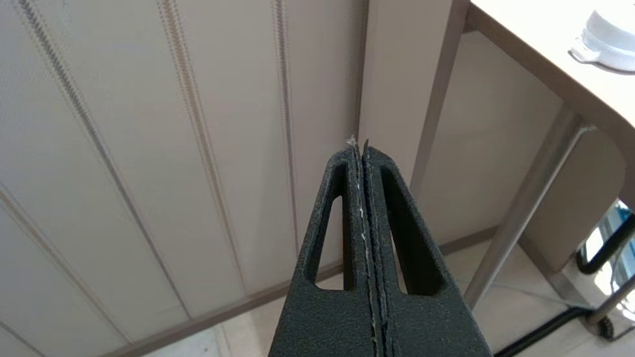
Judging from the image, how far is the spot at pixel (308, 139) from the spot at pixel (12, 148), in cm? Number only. 36.9
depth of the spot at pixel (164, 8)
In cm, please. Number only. 42.8
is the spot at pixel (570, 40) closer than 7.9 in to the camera Nope
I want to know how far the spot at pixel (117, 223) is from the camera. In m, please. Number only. 0.603
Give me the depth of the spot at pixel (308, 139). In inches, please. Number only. 25.6
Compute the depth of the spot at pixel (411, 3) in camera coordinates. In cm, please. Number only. 40.4
